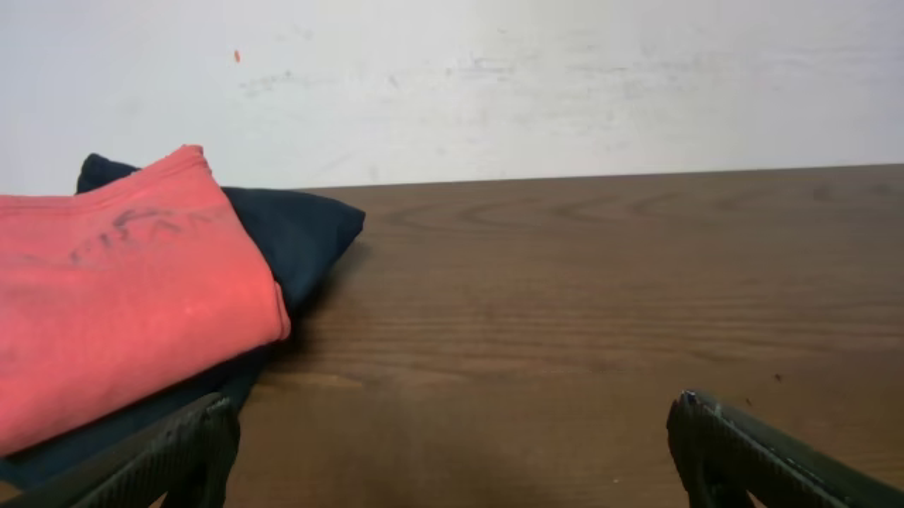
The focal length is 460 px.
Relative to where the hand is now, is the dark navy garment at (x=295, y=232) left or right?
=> left
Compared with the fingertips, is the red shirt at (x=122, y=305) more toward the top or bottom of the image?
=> The red shirt at (x=122, y=305) is closer to the top edge than the fingertips.
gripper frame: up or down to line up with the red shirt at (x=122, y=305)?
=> In the gripper's frame, pointing straight at the red shirt at (x=122, y=305) requires the gripper to move down.
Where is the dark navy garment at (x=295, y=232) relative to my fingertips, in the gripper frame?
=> Move the gripper 128 millimetres left, 73 millimetres down and 268 millimetres forward.
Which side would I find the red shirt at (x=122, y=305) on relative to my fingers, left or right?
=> The red shirt at (x=122, y=305)? left.
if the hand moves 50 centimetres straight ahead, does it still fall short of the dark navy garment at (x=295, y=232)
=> No.
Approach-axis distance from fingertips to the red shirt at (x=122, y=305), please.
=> About 134 millimetres along the axis.
